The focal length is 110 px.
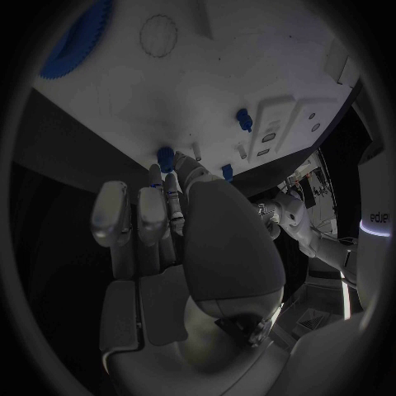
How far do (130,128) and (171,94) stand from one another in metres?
0.048

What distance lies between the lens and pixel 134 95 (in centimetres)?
6.3

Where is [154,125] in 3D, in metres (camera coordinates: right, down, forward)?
(-0.040, -0.056, 0.094)

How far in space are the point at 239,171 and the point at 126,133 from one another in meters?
0.233

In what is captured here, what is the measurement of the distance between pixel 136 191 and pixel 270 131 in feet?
0.804

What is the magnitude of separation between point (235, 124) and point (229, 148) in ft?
0.140

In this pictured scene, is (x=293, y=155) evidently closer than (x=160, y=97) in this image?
No

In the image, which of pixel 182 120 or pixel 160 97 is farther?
pixel 182 120

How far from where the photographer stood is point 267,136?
0.443 feet

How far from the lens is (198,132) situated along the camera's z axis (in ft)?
0.390

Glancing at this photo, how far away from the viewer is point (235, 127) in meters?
0.123

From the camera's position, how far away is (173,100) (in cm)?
7.9

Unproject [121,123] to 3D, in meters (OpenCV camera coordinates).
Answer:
(-0.068, -0.054, 0.078)

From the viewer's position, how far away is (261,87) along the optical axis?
0.077m

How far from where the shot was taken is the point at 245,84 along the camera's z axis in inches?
2.95

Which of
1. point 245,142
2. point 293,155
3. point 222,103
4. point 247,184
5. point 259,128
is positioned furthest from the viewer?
point 247,184

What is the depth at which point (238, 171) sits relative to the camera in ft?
0.788
